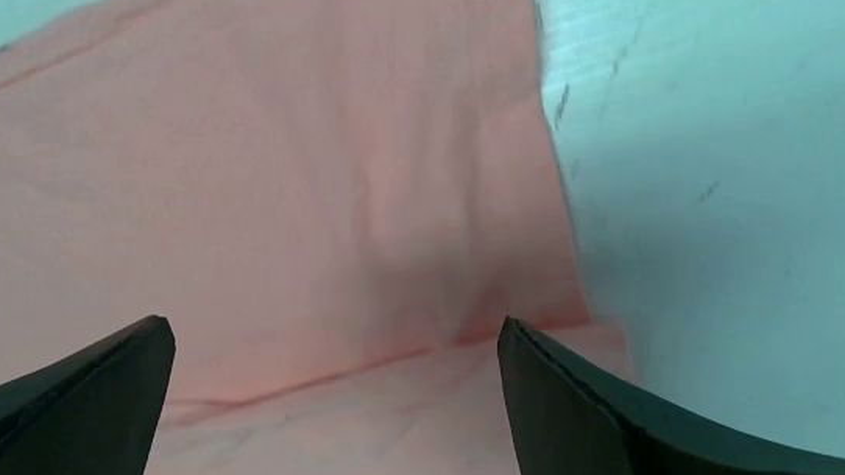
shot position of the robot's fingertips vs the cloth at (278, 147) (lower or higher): lower
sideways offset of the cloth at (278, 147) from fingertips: left 30 mm
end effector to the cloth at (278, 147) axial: 122 mm
